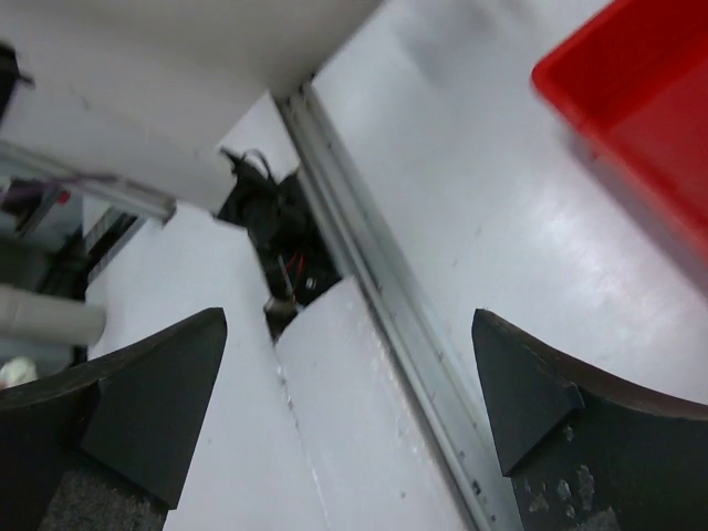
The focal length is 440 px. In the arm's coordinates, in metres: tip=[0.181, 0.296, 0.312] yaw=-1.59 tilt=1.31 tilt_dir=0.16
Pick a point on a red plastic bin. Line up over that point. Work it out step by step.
Red plastic bin: at (627, 80)
Going straight down, the gripper lands at: (546, 390)
Error right in the picture ≈ 0.114 m
Error up in the picture ≈ 0.265 m
Picture right, in the arm's axes = (cos(yaw), sin(yaw)) = (cos(-1.59), sin(-1.59)) = (-0.019, -1.000)
Picture up, in the arm's axes = (-sin(yaw), cos(yaw)) = (1.000, -0.019)
Move = error right × picture right + error up × picture up = 0.114 × (-0.019, -1.000) + 0.265 × (1.000, -0.019) = (0.263, -0.119) m
Goal = tip + move = (0.181, 0.296) + (0.263, -0.119) = (0.444, 0.177) m
Length of the move = √(0.263² + (-0.119)²) = 0.289 m
Lined up before moving (within 0.02 m)? 0.289 ≥ 0.02, so no
